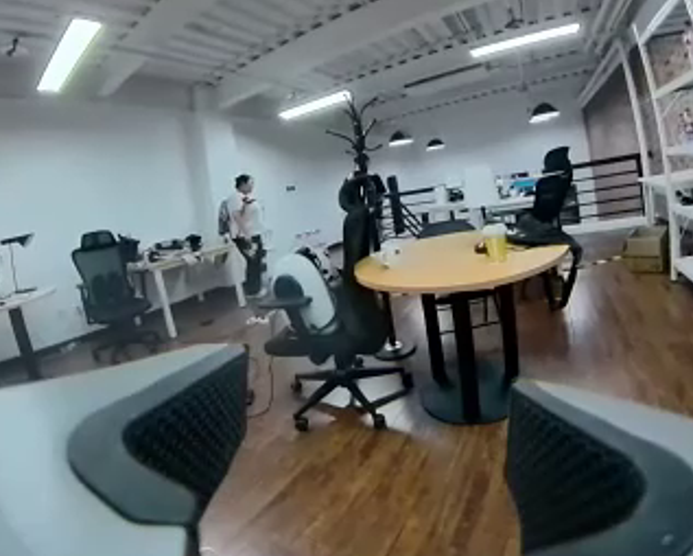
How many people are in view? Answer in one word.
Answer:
One
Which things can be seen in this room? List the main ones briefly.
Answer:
Table, office chairs, desks, coat rack, shelves, person, yellow cup, cardboard box
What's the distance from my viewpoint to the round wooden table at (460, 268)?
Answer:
1.21 meters
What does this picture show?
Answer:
It shows an office with a wooden floor, desks, black office chairs, a wooden-topped table and a person standing near the far wall, with parts of a gripper in the foreground.
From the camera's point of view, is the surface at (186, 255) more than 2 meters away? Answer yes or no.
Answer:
Yes
